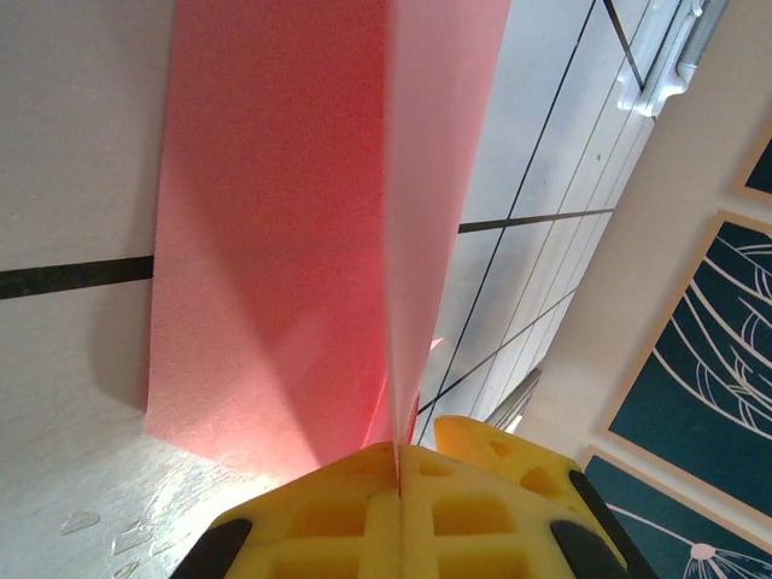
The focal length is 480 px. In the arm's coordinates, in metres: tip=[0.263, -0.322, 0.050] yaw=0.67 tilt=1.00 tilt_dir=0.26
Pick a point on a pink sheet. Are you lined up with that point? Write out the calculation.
Pink sheet: pixel (269, 319)
Going straight down, the gripper lands at: (258, 375)
Gap right in the picture: about 0.006 m
Gap up in the picture: about 0.013 m
Picture right, in the arm's axes = (cos(yaw), sin(yaw)) = (cos(0.67), sin(0.67)) = (0.784, 0.621)
Picture up, in the arm's axes = (-sin(yaw), cos(yaw)) = (-0.621, 0.784)
Move = gap right * picture right + gap up * picture up = 0.006 * (0.784, 0.621) + 0.013 * (-0.621, 0.784) = (-0.003, 0.014) m
New position = tip + move = (0.263, -0.322) + (-0.003, 0.014) = (0.260, -0.308) m
Length of the move = sqrt((-0.003)^2 + 0.014^2) = 0.014 m
Lined up (within 0.02 m)? 0.014 < 0.02, so yes
